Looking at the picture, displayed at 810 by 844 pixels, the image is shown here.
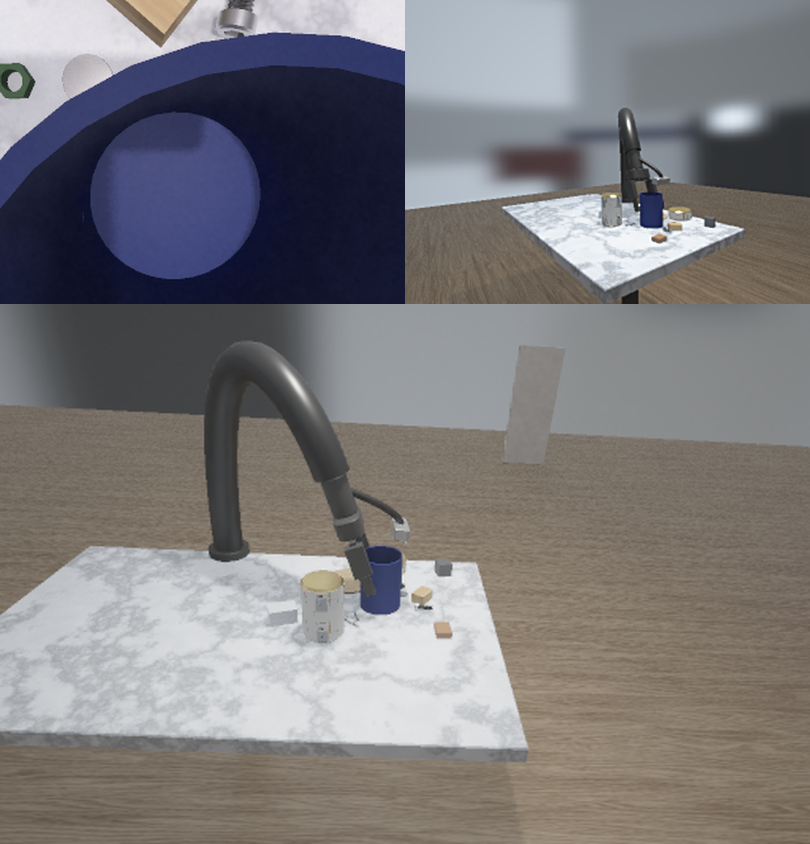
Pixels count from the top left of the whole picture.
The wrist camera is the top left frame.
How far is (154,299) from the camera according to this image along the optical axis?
0.402ft

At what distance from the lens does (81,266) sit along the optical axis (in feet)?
0.326

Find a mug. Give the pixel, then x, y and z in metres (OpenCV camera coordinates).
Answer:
(215, 258), at (0.005, 0.049, 0.147)

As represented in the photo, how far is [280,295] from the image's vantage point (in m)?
0.107

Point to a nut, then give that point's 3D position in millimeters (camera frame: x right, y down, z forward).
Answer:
[4,76], at (-80, -30, 126)

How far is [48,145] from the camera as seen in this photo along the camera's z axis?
31 millimetres

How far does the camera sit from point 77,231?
0.106 metres

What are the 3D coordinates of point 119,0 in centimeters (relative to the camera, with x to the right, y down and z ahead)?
(-3.1, -5.4, 12.2)

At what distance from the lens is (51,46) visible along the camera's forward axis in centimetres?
13.2

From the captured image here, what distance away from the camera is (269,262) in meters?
0.123

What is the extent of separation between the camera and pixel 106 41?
0.446 ft

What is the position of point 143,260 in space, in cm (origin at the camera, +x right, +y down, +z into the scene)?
(-2.7, 4.9, 14.1)

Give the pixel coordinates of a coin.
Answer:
(84, 74)
